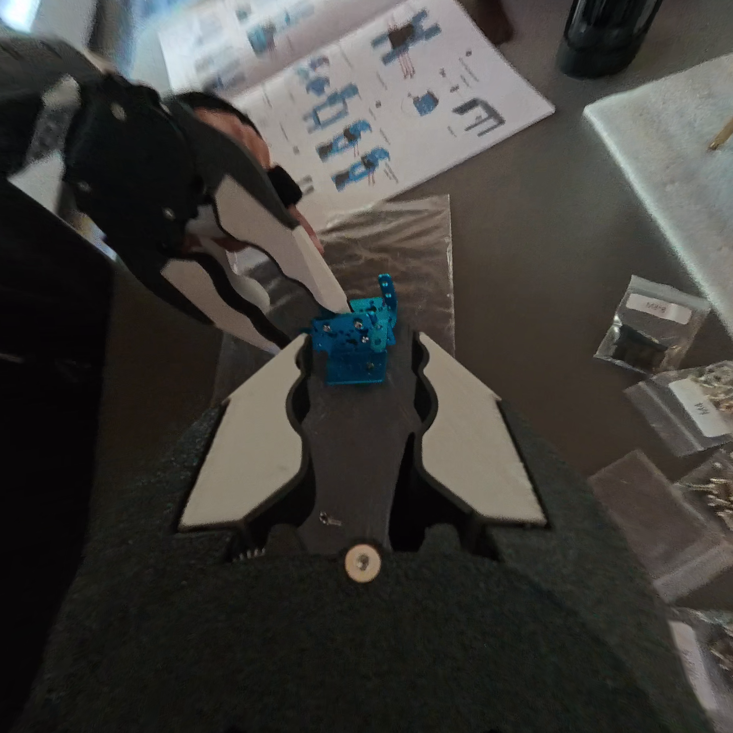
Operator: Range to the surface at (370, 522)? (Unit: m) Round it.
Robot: 0.18 m.
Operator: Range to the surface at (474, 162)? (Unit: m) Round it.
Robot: 0.24 m.
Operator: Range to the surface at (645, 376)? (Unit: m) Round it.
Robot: 0.17 m.
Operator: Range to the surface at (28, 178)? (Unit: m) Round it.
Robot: 1.55 m.
